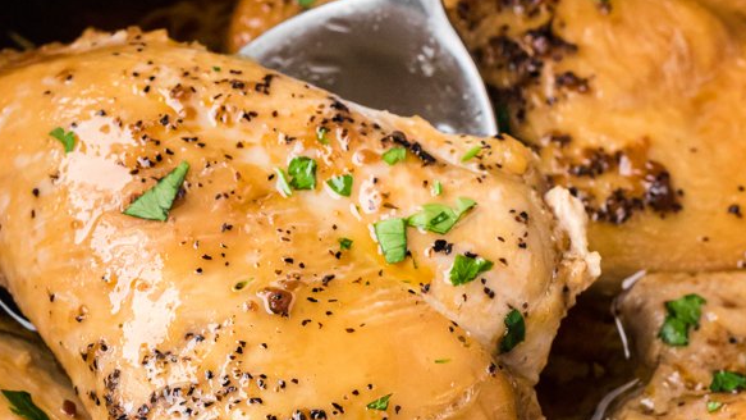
Input: Based on this photo, what's the distance between the spoon bowl at (384, 55) and the browned chicken piece at (239, 288) (mm)? No need to be exact. Say it as you would aloud.
Output: seventy-one millimetres
